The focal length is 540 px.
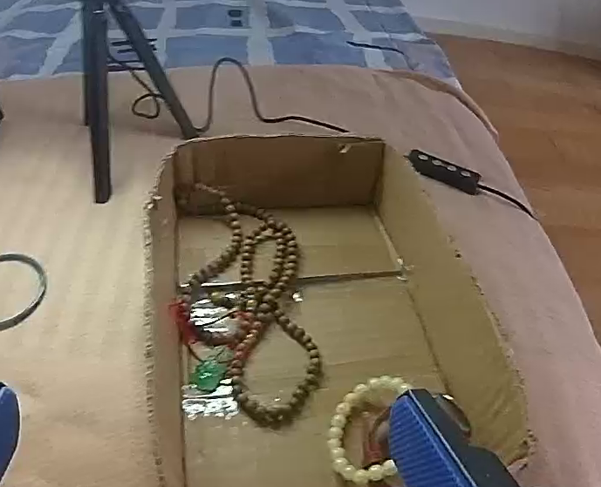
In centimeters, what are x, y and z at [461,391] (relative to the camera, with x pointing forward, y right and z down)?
(29.0, 9.4, 8.3)

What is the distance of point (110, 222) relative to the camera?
397 mm

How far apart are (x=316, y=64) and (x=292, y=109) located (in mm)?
145

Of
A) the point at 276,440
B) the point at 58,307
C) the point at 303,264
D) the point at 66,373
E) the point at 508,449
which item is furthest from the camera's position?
the point at 303,264

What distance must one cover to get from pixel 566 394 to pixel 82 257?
1.162 ft

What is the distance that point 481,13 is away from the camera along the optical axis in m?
1.645

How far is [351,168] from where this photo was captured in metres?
0.402

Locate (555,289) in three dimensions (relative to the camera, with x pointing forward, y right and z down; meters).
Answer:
(0.395, 0.206, 0.036)

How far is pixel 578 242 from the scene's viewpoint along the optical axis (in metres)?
0.944

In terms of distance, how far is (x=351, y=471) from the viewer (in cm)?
24.5

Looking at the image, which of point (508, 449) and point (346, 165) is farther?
point (346, 165)

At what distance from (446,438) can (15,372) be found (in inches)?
11.03

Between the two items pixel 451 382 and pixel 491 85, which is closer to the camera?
pixel 451 382

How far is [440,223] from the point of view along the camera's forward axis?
330 millimetres

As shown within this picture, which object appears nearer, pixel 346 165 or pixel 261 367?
pixel 261 367

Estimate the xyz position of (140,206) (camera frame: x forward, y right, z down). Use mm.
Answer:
(414, -127, -29)

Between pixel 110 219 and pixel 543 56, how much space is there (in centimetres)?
173.9

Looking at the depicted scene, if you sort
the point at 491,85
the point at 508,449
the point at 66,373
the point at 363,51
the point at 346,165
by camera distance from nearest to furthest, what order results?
the point at 508,449, the point at 66,373, the point at 346,165, the point at 363,51, the point at 491,85

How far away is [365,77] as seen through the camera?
60.5 cm

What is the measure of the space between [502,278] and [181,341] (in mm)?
244

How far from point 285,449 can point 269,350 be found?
0.067 m

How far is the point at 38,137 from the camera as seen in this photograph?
19.00 inches

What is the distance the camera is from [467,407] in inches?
11.11
